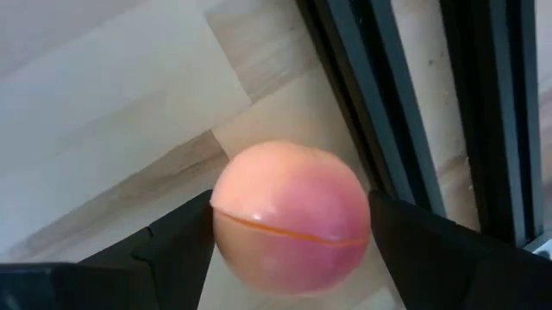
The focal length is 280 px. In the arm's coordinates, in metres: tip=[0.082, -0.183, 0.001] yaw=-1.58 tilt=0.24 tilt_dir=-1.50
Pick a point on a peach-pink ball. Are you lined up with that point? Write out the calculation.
Peach-pink ball: at (290, 201)
Spot straight below the gripper: (302, 202)
Offset right in the picture ≈ -0.012 m
Offset up in the picture ≈ 0.015 m
Picture right, in the arm's axes = (cos(yaw), sin(yaw)) = (cos(-1.58), sin(-1.58)) = (-0.009, -1.000)
Picture up, in the arm's axes = (-sin(yaw), cos(yaw)) = (1.000, -0.009)
Move = offset right · picture right + offset up · picture up = -0.012 · (-0.009, -1.000) + 0.015 · (1.000, -0.009) = (0.015, 0.012) m
New position = tip + move = (0.082, -0.183) + (0.015, 0.012) = (0.097, -0.171) m
Length of the move = √(0.015² + 0.012²) = 0.019 m
Lined up (within 0.02 m)? 0.019 < 0.02, so yes
